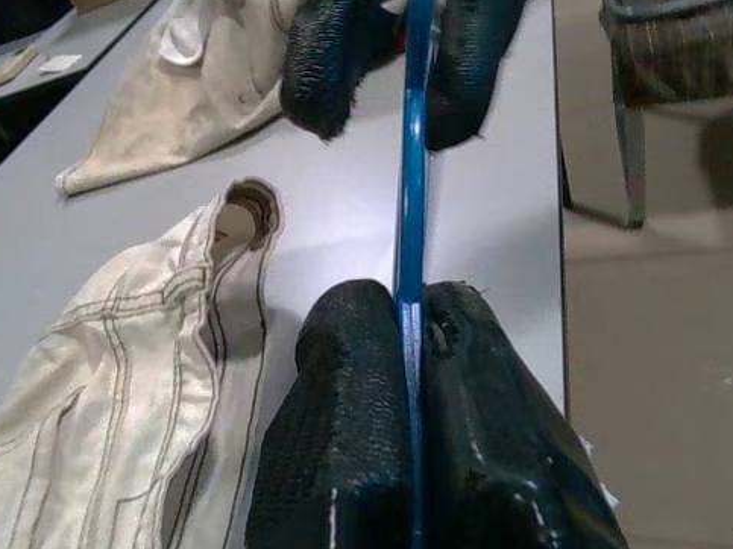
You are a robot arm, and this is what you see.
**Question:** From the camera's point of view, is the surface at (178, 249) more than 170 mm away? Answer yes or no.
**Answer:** Yes.

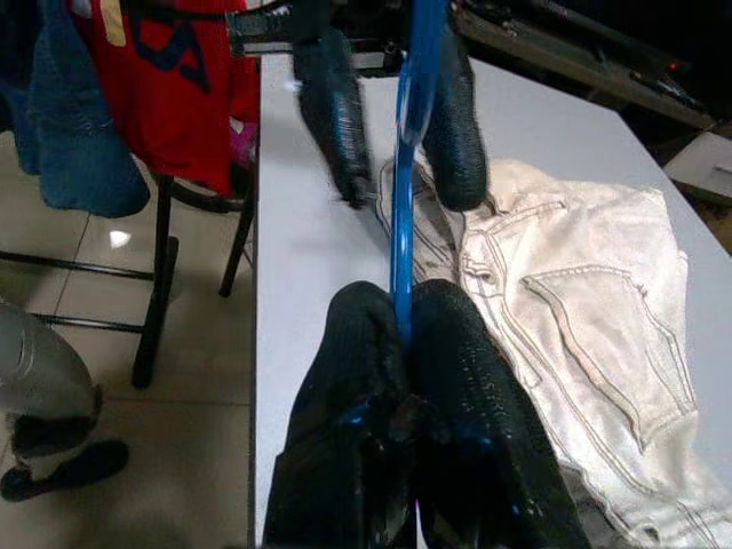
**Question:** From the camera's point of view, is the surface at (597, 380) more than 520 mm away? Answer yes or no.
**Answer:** No.

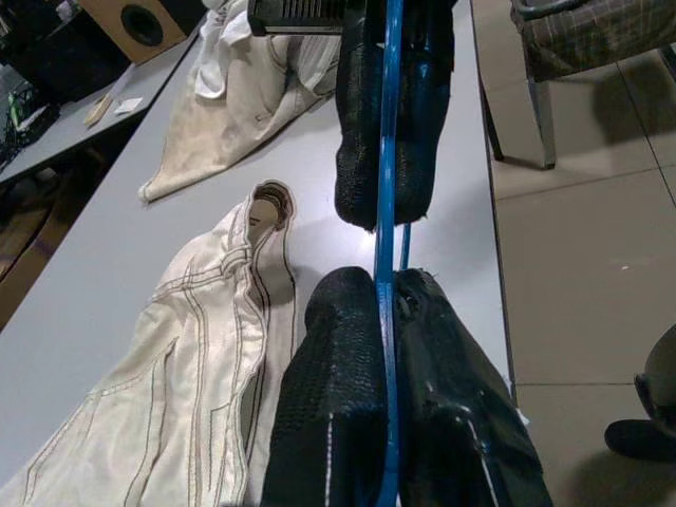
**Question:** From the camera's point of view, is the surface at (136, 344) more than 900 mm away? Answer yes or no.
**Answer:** No.

